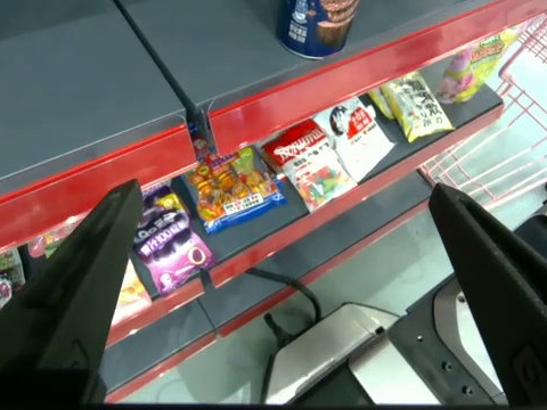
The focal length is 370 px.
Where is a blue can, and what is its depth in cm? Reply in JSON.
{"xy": [315, 21], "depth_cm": 29.7}
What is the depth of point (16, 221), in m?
0.252
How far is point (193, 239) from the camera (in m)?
0.665
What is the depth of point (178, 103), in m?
0.291
